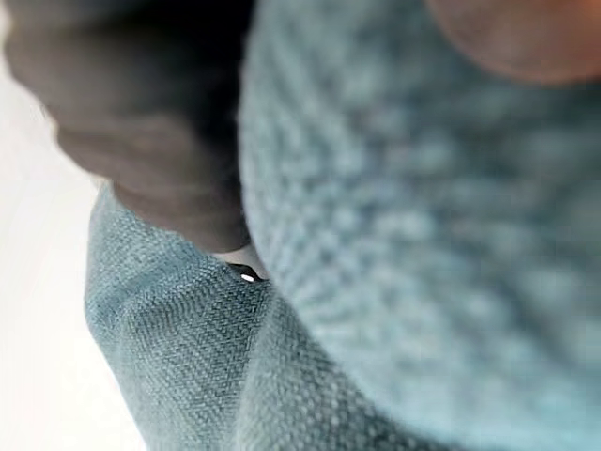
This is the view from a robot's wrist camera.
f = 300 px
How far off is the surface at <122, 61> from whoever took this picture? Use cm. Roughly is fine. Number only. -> 4
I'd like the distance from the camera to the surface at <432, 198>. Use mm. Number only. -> 47
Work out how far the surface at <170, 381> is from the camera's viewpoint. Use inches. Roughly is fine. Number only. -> 4
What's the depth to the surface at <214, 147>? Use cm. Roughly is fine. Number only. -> 6
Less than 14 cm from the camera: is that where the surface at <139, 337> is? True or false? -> true
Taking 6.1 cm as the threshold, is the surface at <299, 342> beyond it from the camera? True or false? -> true
